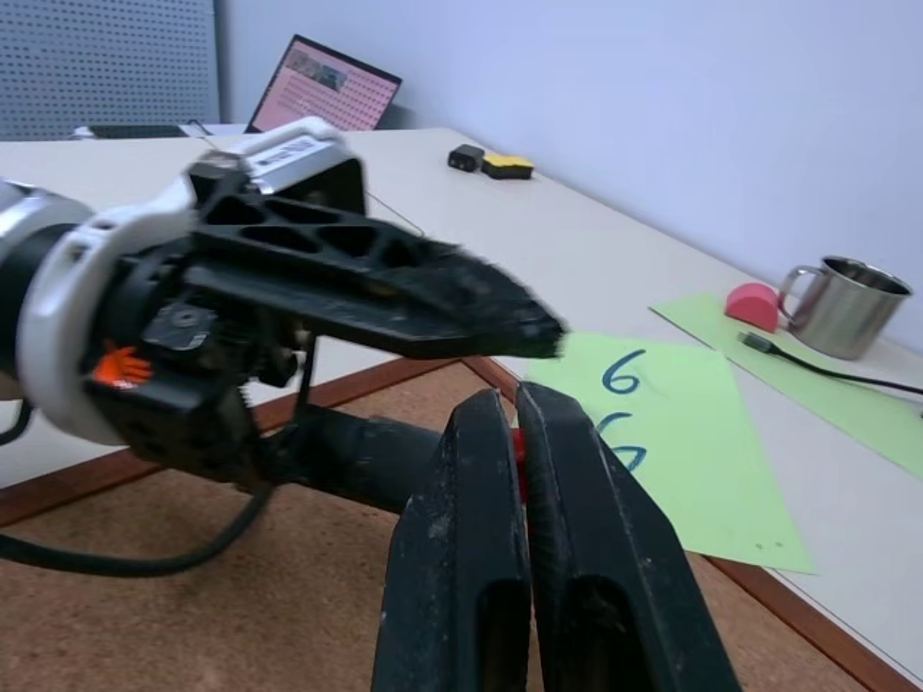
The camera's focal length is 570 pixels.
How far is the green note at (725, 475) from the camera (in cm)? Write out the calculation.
Real size ≈ 20.8 cm
Edge pixels: (594, 334), (811, 567)
Size in the image = √((811 - 594)² + (567 - 334)²) = 318 px
Distance = focal length · real size / size in the image = 570 · 20.8 / 318 = 37.3 cm
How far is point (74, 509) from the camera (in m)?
0.220
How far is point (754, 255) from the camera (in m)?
0.654
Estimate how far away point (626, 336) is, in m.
0.452
